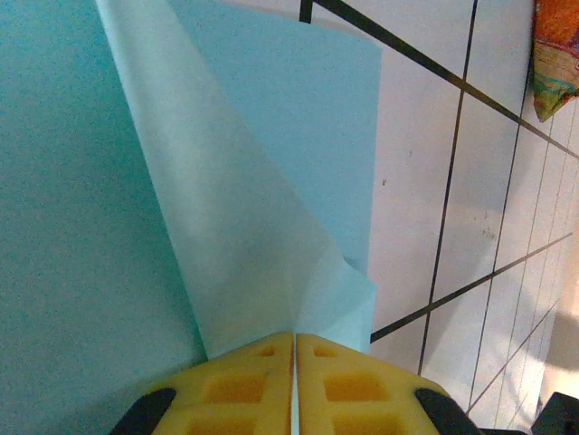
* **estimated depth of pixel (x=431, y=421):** 5 cm
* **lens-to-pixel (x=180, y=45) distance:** 6 cm
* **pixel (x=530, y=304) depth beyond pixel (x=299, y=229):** 27 cm
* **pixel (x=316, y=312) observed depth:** 10 cm
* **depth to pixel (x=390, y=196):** 12 cm
